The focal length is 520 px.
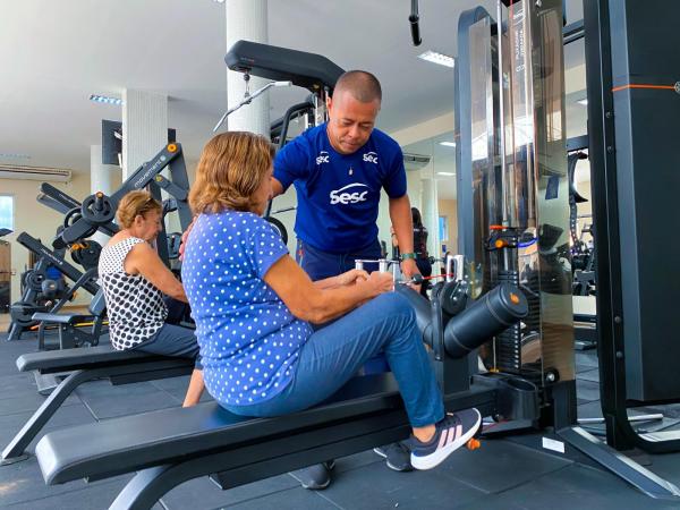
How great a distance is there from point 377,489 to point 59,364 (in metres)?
1.47

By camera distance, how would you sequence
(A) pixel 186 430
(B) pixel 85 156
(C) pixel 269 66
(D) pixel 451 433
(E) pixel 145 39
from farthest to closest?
(B) pixel 85 156
(E) pixel 145 39
(C) pixel 269 66
(D) pixel 451 433
(A) pixel 186 430

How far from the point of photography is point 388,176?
2.12m

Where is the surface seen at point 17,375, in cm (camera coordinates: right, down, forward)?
(-260, 97, 418)

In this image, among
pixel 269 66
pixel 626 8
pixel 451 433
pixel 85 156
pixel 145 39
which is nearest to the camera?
pixel 451 433

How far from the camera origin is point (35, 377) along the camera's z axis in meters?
3.94

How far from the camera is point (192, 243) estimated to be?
4.14 feet

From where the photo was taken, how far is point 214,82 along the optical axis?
7.28 m

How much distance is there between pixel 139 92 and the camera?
7.54m

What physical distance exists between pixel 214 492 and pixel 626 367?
1593 millimetres

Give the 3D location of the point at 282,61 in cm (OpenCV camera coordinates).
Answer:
(-28, -93, 249)

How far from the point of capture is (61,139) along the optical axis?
9.97 m

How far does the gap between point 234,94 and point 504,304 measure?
384 cm

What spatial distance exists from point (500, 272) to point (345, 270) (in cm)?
64

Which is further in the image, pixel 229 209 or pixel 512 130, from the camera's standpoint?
pixel 512 130

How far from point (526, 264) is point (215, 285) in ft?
4.37

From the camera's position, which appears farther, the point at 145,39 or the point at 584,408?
the point at 145,39

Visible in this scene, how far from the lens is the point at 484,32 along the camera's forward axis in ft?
7.24

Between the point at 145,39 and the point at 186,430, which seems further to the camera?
the point at 145,39

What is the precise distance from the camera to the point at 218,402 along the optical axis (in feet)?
4.58

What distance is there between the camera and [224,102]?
8.19 meters

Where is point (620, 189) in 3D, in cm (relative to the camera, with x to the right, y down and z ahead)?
(106, -25, 196)

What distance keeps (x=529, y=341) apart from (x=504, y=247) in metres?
0.39
